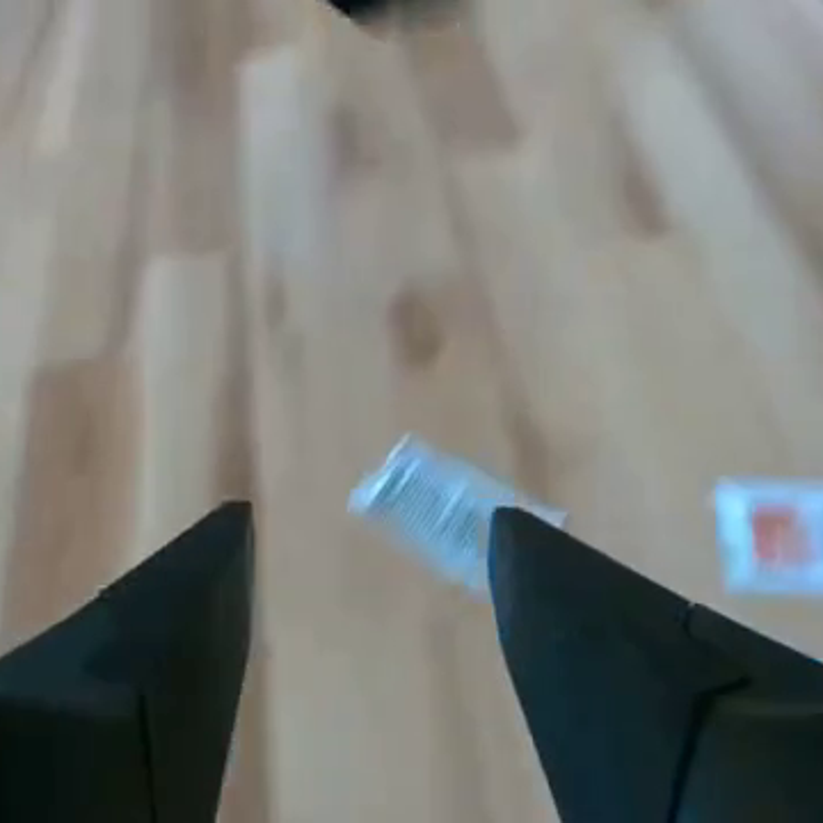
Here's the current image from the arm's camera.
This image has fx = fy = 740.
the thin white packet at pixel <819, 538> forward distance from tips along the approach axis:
10.8 centimetres
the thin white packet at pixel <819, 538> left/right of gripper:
right
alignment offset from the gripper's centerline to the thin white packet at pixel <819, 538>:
14.7 centimetres right; 5.9 centimetres down
